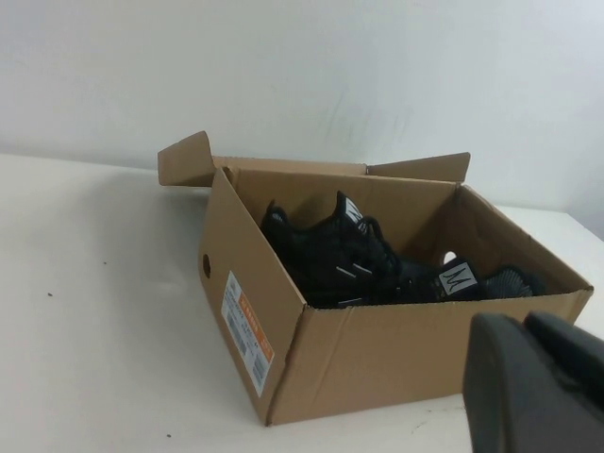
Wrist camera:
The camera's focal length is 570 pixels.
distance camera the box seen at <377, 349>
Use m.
0.454 metres
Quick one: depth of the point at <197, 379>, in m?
0.485 metres
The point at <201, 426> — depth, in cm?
44.6 centimetres
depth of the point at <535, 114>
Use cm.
92.3 centimetres
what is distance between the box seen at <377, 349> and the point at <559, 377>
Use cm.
37.4 centimetres
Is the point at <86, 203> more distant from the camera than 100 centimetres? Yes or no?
no
